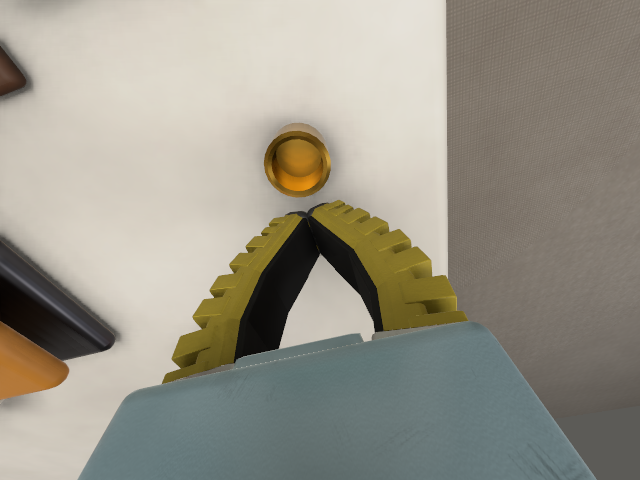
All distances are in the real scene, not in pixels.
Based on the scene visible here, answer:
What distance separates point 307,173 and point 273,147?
0.037 metres

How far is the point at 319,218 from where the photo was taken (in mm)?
122

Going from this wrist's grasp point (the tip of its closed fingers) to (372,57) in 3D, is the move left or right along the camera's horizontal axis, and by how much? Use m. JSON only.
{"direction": "right", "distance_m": 0.031}

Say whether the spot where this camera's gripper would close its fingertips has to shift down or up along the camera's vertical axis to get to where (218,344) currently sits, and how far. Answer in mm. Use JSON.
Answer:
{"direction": "down", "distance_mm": 35}

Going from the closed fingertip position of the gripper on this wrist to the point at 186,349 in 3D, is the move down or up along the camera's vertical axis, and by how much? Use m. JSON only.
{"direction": "down", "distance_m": 0.037}

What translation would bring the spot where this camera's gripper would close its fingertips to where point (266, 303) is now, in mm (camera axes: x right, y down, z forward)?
(-17, 29, -44)

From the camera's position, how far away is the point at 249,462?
3.9 centimetres

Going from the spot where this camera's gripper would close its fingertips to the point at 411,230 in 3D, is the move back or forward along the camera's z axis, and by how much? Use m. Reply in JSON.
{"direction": "forward", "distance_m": 0.051}

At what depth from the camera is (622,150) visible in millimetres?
925

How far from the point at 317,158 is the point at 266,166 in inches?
1.45

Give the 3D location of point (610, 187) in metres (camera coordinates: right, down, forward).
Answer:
(1.166, -0.211, 1.006)

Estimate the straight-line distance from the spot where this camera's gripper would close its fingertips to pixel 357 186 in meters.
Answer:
0.052

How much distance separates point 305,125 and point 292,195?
0.132 ft

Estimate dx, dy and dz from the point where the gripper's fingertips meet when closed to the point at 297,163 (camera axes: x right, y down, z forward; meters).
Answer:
(-0.011, -0.043, 0.017)

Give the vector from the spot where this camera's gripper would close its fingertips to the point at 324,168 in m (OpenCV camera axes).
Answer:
(0.006, -0.034, -0.005)

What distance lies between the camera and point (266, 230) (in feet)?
0.410

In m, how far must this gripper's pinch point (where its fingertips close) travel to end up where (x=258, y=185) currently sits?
0.056

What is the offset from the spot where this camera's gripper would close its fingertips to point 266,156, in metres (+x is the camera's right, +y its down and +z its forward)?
(-0.025, -0.039, -0.010)

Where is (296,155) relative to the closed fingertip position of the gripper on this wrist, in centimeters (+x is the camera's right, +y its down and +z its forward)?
(-1.1, -4.7, 1.4)

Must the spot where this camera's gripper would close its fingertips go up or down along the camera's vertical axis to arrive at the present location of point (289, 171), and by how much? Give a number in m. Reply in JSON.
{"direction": "up", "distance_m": 0.039}
